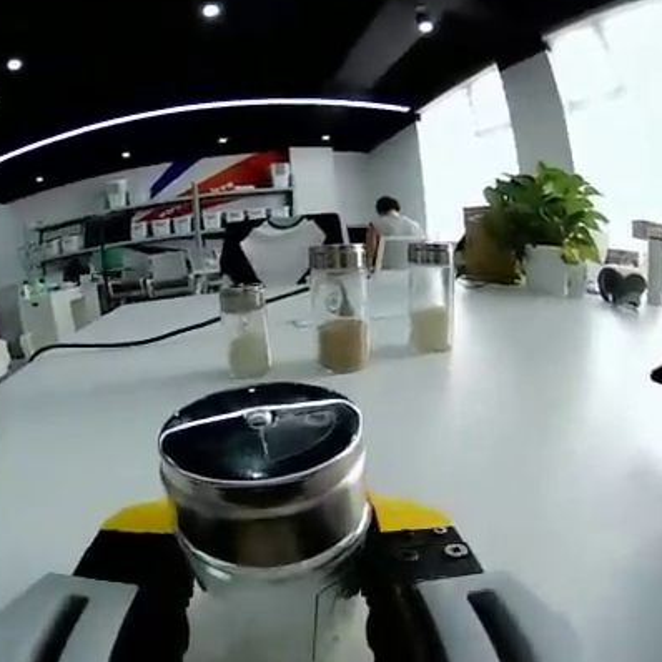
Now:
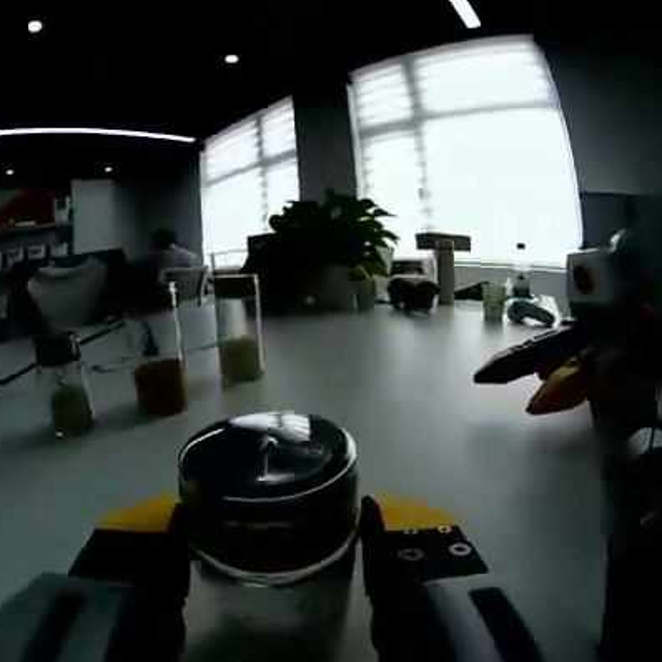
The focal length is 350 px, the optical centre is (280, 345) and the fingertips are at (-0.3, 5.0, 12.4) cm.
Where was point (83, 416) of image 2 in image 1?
[259, 363]
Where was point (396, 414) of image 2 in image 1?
[579, 411]
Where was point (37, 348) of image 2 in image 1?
[221, 299]
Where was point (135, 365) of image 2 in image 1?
[320, 321]
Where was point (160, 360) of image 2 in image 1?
[345, 319]
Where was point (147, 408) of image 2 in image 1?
[323, 363]
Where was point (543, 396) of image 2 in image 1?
out of view
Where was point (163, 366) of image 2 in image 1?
[344, 325]
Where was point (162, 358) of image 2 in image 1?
[348, 318]
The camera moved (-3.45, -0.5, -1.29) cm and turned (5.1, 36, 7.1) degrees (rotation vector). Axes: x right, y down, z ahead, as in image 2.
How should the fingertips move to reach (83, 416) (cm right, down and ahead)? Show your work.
Match in image 1: (259, 363)
Lens distortion: too large to triangulate
Depth ~ 27.5 cm
Right of the camera ~ -17.7 cm
Down from the camera ~ 6.4 cm
Offset = (right, down, depth) - fingertips = (-17.7, 6.4, 27.5) - (-0.3, 5.0, 12.4) = (-17.4, 1.4, 15.1) cm
Between the fingers? no
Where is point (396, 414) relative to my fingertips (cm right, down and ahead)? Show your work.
Match in image 1: (579, 411)
Lens distortion: too large to triangulate
Depth ~ 30.0 cm
Right of the camera ~ 10.5 cm
Down from the camera ~ 6.3 cm
Offset = (right, down, depth) - fingertips = (10.5, 6.3, 30.0) - (-0.3, 5.0, 12.4) = (10.8, 1.3, 17.6) cm
Between the fingers? no
